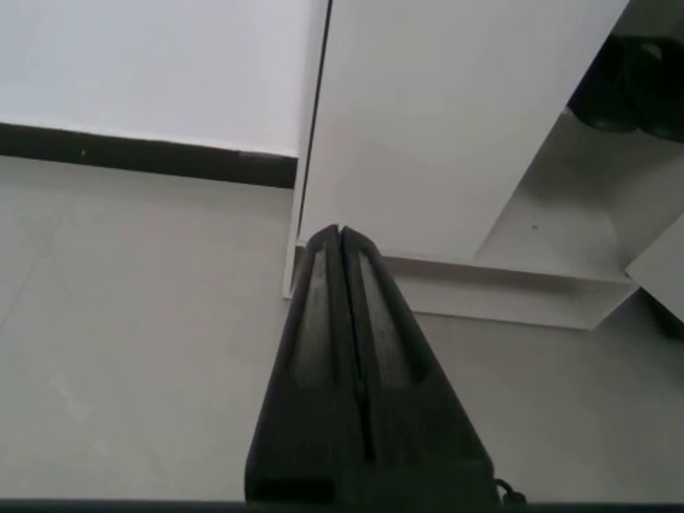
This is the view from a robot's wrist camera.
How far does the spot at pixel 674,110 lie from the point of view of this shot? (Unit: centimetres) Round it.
57
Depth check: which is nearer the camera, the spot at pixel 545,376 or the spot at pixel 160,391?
spot at pixel 160,391
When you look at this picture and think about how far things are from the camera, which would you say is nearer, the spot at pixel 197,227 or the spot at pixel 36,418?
spot at pixel 36,418
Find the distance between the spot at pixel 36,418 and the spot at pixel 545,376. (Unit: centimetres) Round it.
77
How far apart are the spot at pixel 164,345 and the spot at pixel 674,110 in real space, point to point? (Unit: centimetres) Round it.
73
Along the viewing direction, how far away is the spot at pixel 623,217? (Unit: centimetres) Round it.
77
